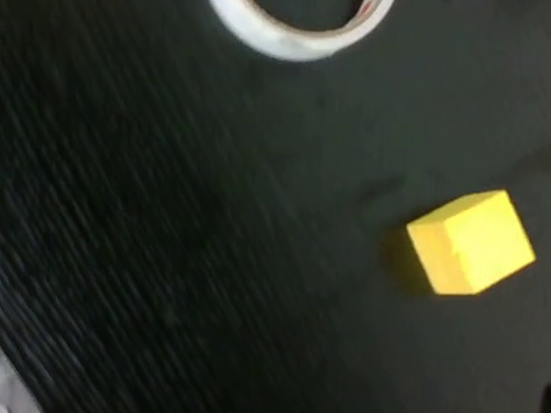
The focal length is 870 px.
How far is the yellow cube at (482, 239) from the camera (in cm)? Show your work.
Actual size ≈ 4.7 cm
Edges: (423, 267), (519, 222)
Size in pixels = √((519 − 423)² + (267 − 222)²) = 106 px
Distance = focal length × actual size / size in pixels = 870 × 4.7 / 106 = 38.6 cm
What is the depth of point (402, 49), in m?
0.418
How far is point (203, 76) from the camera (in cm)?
38.1
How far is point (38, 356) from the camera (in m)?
0.350
